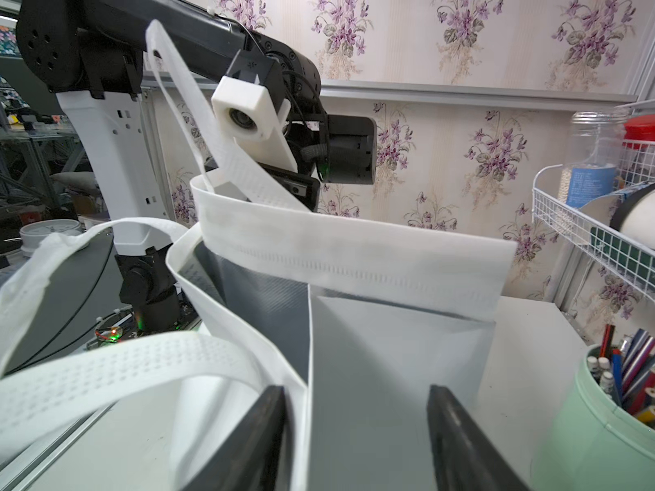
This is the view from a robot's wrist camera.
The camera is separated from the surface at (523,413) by 35.8 cm.
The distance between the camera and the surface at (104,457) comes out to 33.1 cm.
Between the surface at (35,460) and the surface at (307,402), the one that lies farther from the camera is the surface at (35,460).
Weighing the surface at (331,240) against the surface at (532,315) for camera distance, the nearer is the surface at (331,240).
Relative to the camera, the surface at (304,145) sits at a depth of 29.6 cm.
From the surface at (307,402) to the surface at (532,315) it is 64.1 cm.
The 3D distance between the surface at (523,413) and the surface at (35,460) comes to 58.7 cm.
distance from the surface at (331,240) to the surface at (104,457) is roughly 39.2 cm
